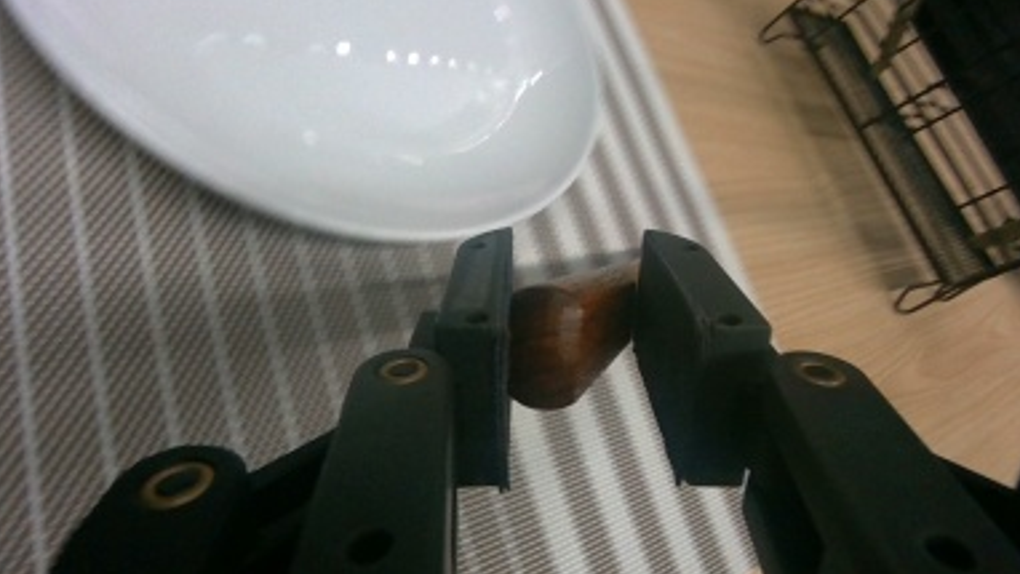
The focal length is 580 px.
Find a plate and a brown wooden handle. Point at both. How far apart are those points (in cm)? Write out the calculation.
Plate: at (289, 73), depth ~ 18.7 cm
Brown wooden handle: at (564, 343), depth ~ 9.0 cm
Difference in the image plane ~ 11.0 cm
Depth difference = 18.7 - 9.0 = 9.7 cm
Distance = sqrt(difference in the image plane**2 + depth difference**2) = sqrt(11.0**2 + 9.7**2) = 14.7 cm
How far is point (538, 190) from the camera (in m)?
0.20
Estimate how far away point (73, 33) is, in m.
0.14
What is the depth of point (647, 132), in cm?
28.3
